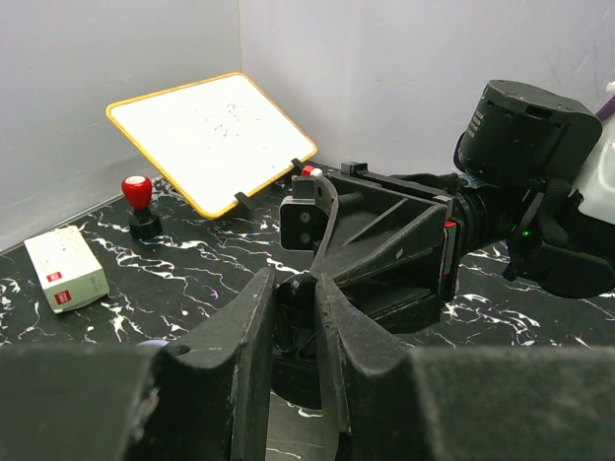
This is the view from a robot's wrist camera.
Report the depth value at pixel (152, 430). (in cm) From the viewpoint of this photo, pixel (152, 430) is 3.7 centimetres away.
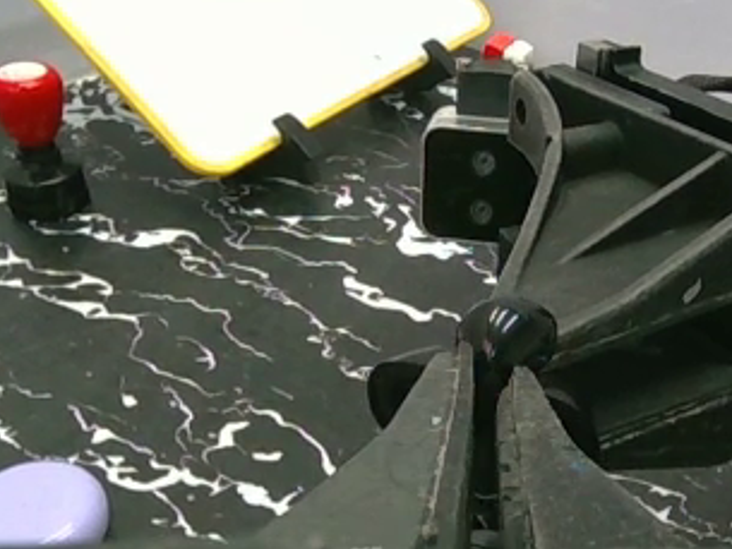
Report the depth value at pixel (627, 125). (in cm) From the viewpoint of this photo, pixel (627, 125) is 23.2 centimetres away.
